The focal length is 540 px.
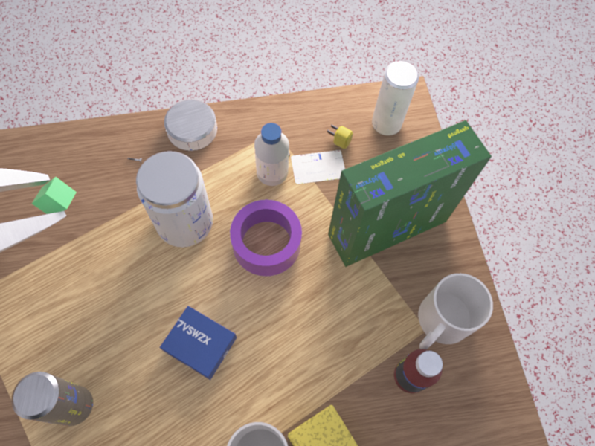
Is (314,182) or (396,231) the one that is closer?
(396,231)

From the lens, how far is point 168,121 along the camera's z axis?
0.889m

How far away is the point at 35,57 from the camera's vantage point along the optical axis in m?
2.154

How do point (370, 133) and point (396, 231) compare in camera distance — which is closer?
point (396, 231)

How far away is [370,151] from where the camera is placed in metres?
0.918

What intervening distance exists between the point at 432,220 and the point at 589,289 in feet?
4.261

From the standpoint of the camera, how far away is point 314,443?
69.0cm

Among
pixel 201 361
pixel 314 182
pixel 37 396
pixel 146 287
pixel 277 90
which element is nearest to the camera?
pixel 37 396

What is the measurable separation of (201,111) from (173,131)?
0.059 metres

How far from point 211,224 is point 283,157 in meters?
0.154

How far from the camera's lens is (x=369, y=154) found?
3.002 feet

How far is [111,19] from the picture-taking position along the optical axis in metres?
2.246

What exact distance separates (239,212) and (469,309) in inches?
14.71

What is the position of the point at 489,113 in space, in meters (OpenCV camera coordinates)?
(0.754, -0.432, 2.110)

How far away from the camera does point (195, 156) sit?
90.4 centimetres

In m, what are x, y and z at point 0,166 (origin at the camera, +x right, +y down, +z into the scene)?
(-0.491, -0.094, 0.885)

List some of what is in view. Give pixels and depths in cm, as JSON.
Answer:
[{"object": "box", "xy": [404, 191], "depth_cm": 65.5}, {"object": "can", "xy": [190, 125], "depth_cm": 88.7}, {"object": "jar", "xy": [175, 198], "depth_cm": 70.5}, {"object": "card", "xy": [317, 166], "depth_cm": 90.1}]

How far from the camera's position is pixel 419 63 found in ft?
7.220
